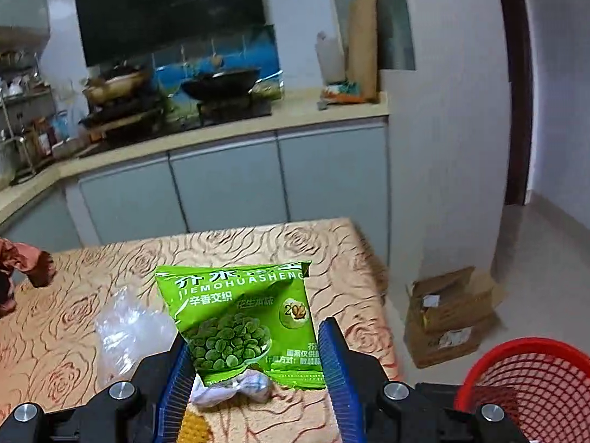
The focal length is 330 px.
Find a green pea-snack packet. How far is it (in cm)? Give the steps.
Pixel: (239, 317)
Endpoints: (177, 328), (313, 325)
Apparent size = √((313 - 177)² + (328 - 325)²) = 136 px
Real size ≈ 4.6 cm
Distance = focal length · real size / apparent size = 330 · 4.6 / 136 = 11.2 cm
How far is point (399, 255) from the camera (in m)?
1.166
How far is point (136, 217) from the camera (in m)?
1.154
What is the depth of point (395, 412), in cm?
6.8
